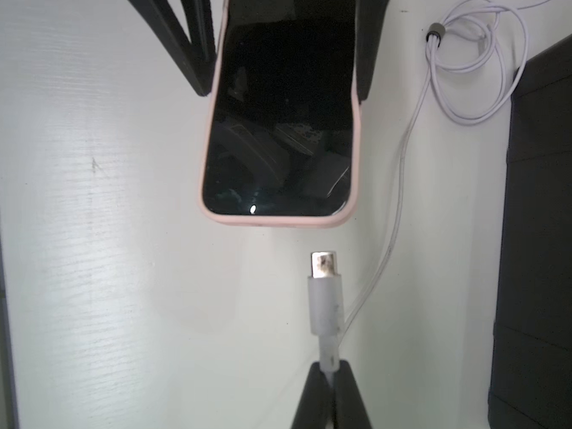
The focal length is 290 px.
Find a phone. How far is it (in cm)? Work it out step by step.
Location: (281, 155)
Opposite edges: (213, 92), (357, 97)
Apparent size = sqrt((357 - 213)^2 + (97 - 92)^2) = 144 px
Physical size ≈ 7.1 cm
Distance from the camera = focal length * physical size / apparent size = 290 * 7.1 / 144 = 14.3 cm
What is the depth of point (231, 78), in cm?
14.1
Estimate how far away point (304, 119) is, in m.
0.132
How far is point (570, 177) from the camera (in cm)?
26.3
